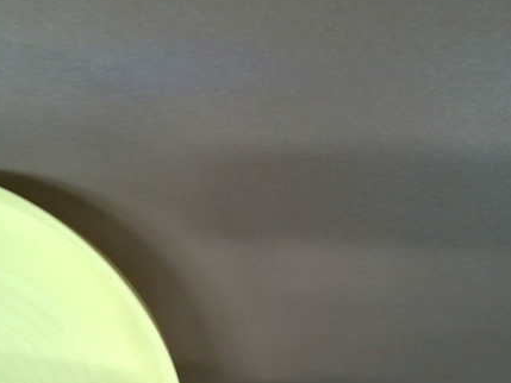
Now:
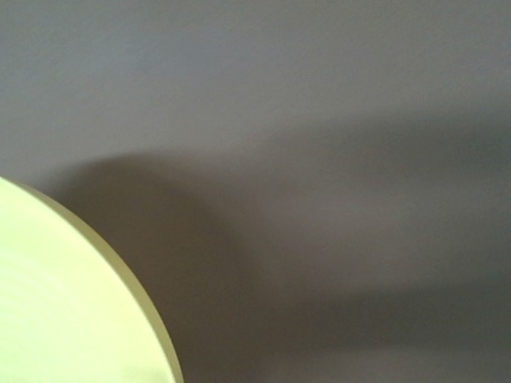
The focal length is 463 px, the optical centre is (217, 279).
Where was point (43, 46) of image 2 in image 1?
out of view
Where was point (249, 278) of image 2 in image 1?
out of view
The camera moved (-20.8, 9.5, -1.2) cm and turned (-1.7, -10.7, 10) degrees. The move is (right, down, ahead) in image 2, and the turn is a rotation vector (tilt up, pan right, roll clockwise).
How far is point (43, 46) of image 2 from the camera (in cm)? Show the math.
In image 1: out of view, so can't triangulate
Depth ≈ 23.1 cm
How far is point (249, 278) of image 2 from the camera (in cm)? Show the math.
In image 1: out of view, so can't triangulate
Depth ≈ 25.5 cm
